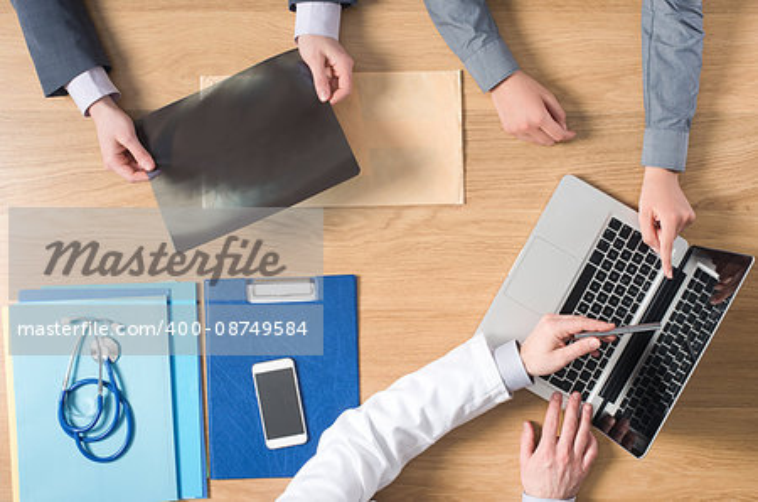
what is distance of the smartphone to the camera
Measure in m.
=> 1.56 m
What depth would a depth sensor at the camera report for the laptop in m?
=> 1.55 m
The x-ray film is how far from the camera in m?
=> 1.53 m
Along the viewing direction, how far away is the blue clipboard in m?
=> 1.57 m
